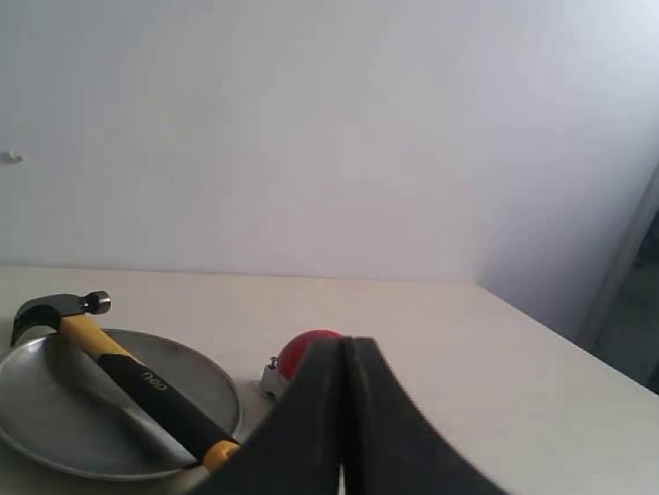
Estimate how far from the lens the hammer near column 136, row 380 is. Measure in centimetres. ~47.1 cm
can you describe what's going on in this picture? a hammer with a black and yellow handle is lying across a round metal dish on a pale table. near it is a rounded red object with a metallic-looking part, and the dark gripper pokes in from the bottom. behind the table is a plain pale wall.
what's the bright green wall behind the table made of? the wall isn't bright green, it's a plain pale grey or white, and i can't tell what it's made of.
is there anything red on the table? yes, a rounded red object
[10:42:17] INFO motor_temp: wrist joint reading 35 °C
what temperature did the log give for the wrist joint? the log gave 35 °C for the wrist joint.
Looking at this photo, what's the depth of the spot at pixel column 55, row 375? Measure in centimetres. ~49.7 cm
